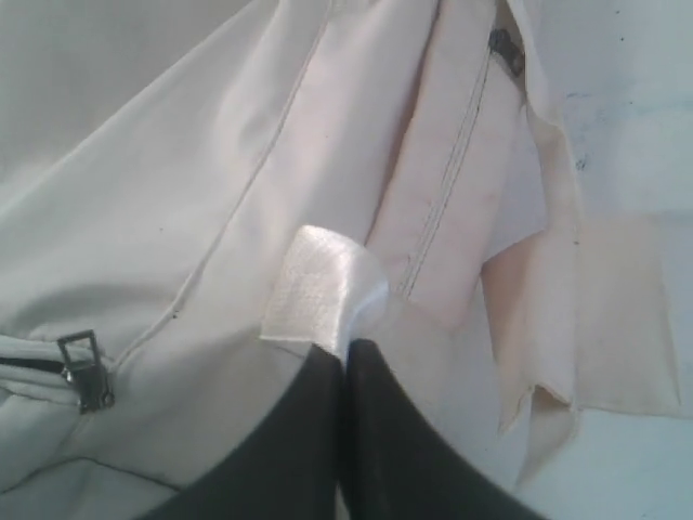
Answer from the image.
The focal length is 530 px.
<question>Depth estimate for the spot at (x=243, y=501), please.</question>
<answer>Roughly 6.0cm</answer>
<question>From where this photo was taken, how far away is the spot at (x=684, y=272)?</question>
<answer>Roughly 29.8cm</answer>
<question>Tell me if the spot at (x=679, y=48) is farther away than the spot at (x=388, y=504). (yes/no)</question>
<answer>Yes</answer>
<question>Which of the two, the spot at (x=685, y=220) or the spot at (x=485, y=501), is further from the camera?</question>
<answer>The spot at (x=685, y=220)</answer>
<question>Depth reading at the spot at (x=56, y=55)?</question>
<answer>Roughly 30.9cm</answer>
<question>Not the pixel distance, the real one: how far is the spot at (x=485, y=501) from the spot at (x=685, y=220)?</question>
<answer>Roughly 30.6cm</answer>
